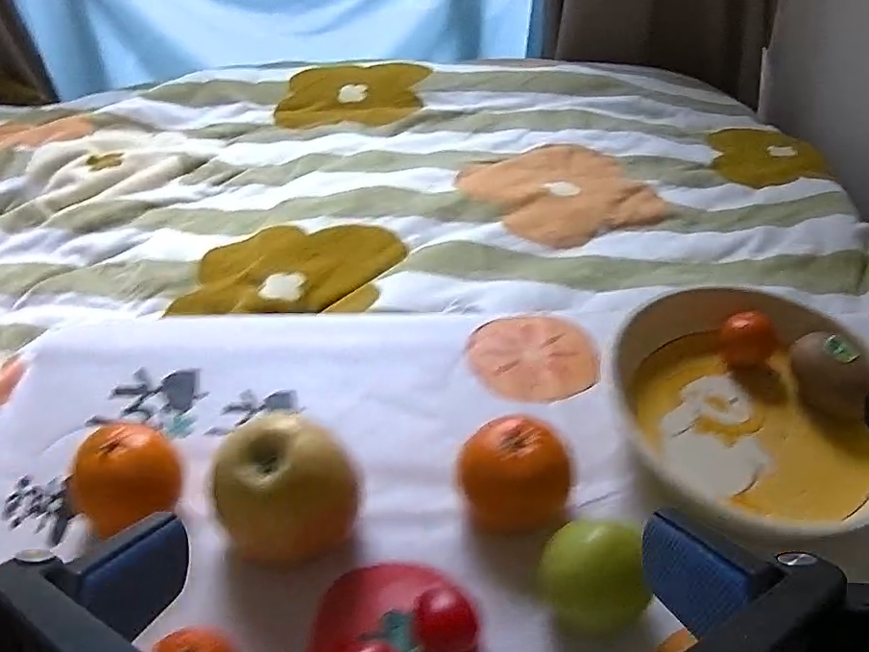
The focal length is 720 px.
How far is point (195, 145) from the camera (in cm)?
112.5
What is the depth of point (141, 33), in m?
1.518
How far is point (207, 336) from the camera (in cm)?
47.2
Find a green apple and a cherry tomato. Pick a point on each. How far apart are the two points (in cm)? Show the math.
Green apple: at (594, 589), depth ≈ 28.7 cm
Cherry tomato: at (445, 615), depth ≈ 29.5 cm
Gap in the image plane ≈ 6.5 cm
Depth gap = 29.5 − 28.7 = 0.8 cm
Distance = √(gap in the image plane² + depth gap²) = √(6.5² + 0.8²) = 6.5 cm
